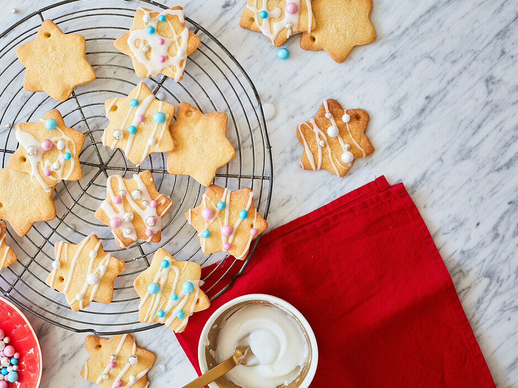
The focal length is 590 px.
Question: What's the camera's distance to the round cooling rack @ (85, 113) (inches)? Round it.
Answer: 22

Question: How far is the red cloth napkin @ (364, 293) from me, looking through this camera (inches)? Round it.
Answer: 22

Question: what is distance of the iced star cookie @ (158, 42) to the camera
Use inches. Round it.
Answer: 21

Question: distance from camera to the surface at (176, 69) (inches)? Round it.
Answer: 21

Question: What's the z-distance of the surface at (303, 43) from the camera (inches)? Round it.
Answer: 22

